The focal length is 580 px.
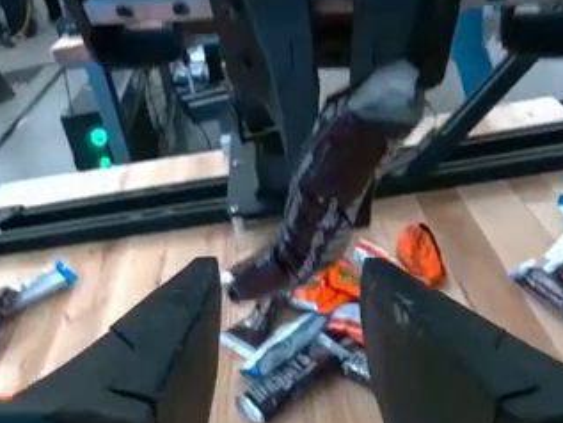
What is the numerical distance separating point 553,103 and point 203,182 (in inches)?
17.93

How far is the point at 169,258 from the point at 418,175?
0.903 feet

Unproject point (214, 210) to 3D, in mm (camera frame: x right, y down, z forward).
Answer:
(-75, -1, 628)

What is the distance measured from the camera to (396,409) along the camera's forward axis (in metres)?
0.088

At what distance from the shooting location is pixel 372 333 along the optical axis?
9.8cm

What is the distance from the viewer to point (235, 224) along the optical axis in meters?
0.617

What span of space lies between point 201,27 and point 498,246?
408mm

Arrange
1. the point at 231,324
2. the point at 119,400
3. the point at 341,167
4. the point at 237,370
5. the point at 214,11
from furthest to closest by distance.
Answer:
the point at 231,324
the point at 237,370
the point at 214,11
the point at 341,167
the point at 119,400

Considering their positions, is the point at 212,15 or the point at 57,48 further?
the point at 57,48

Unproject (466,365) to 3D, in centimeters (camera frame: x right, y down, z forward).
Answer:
(2.1, 1.8, 6.8)

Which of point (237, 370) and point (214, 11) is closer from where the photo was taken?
point (214, 11)

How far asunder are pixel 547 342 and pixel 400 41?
0.348 m

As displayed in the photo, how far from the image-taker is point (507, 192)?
1.972 ft

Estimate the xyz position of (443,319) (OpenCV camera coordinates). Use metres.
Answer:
(0.022, 0.015, 0.081)

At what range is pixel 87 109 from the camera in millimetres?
2040

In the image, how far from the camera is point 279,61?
0.158 m

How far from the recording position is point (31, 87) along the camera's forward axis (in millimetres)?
4219

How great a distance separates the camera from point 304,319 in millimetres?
456

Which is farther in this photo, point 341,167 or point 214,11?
point 214,11

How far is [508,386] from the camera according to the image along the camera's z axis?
64mm

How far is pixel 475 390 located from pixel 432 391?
0.45 inches

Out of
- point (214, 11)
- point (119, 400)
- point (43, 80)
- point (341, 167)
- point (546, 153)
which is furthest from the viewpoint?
point (43, 80)

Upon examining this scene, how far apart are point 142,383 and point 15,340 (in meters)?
0.518
